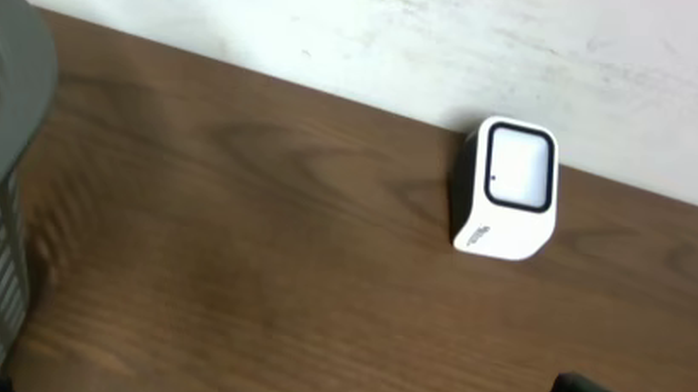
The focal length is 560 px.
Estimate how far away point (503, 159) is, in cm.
53.7
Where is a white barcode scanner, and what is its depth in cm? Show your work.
Pixel: (504, 172)
Edge pixels: (500, 257), (507, 118)
Span in pixels = √((507 - 500)² + (257 - 118)²) = 139 px
Actual span ≈ 14.0 cm
Depth = focal length × actual span / span in pixels = 560 × 14.0 / 139 = 56.4 cm
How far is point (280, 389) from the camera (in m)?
0.46
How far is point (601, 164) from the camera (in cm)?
65.0
